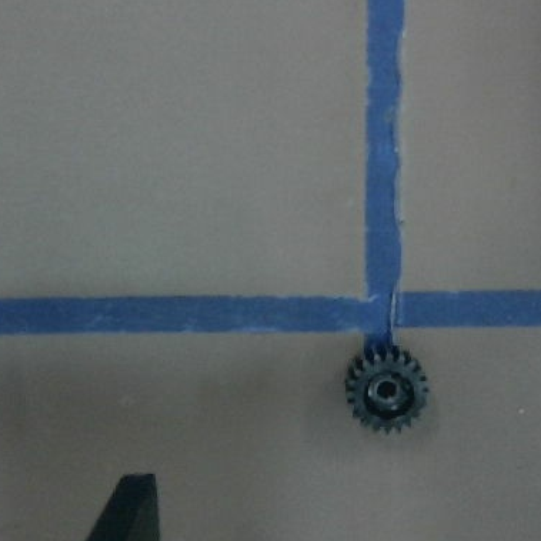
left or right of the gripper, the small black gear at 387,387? Right!
